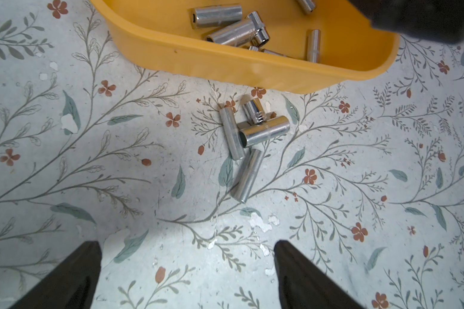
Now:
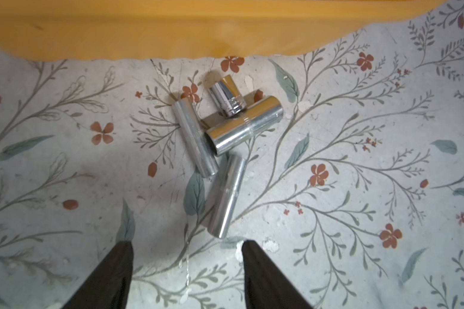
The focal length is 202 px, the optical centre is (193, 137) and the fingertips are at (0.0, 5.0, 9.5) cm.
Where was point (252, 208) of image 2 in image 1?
[263, 190]
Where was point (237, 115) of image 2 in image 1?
[260, 123]
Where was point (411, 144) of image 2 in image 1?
[374, 168]
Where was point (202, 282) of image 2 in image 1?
[224, 236]
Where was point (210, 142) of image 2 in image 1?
[243, 136]
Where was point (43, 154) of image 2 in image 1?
[135, 126]
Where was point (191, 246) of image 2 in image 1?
[220, 208]
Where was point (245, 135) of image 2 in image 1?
[264, 136]
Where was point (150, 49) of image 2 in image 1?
[215, 74]
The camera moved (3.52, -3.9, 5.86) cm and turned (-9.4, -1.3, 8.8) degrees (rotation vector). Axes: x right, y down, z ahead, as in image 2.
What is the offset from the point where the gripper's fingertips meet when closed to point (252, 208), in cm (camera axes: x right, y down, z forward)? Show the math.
Same point in image 1: (263, 190)
Lens distortion: small
Corrected for the turn = (263, 190) rotated by (9.4, 1.3, -8.8) degrees = (271, 145)
Shift in y = 145 - 208 = -63 px
Pixels from centre = 145 - 137 = 8 px
Depth = (focal length * move down - pixels from centre * move ahead) / shift = (202 * (-3.9) - 8 * 5.86) / (-63) = (-787.8 - 46.88) / (-63) = -834.68 / (-63) = 13.2 cm
Right of the camera ≈ 4.0 cm
Down from the camera ≈ 4.4 cm
From the fingertips = (right, down, depth) - fingertips = (4.0, 4.4, 13.2) - (0.0, 5.0, 9.5) = (4.0, -0.6, 3.7) cm
Is that point where the fingertips would close? no
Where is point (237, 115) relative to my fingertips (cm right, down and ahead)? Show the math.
Same point in image 1: (260, 123)
Lens distortion: small
Corrected for the turn = (260, 123) rotated by (9.4, 1.3, -8.8) degrees = (262, 78)
Shift in y = 78 - 115 = -37 px
Pixels from centre = 78 - 137 = -59 px
Depth = (focal length * move down - pixels from centre * move ahead) / shift = (202 * (-3.9) - (-59) * 5.86) / (-37) = (-787.8 - (-345.74)) / (-37) = -442.06 / (-37) = 11.9 cm
Right of the camera = (x - centre x) * depth / focal length = (237 - 193) * 11.9 / 202 = 2.6 cm
Down from the camera = (y - centre y) * depth / focal length = (115 - 137) * 11.9 / 202 = -1.3 cm
From the fingertips = (right, down, depth) - fingertips = (2.6, -1.3, 11.9) - (0.0, 5.0, 9.5) = (2.6, -6.3, 2.4) cm
Is that point where the fingertips would close? no
